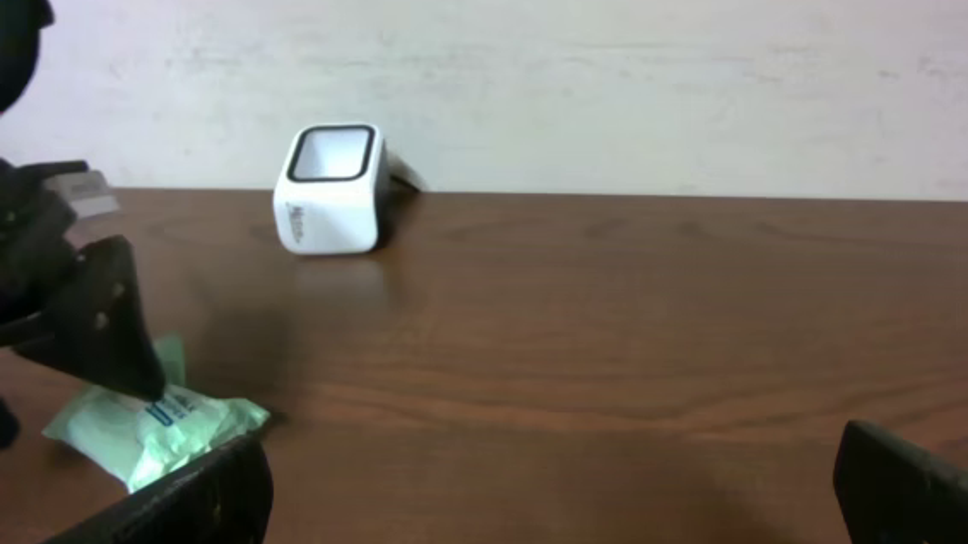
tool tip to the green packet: 28.9 cm.
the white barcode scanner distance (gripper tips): 42.8 cm.
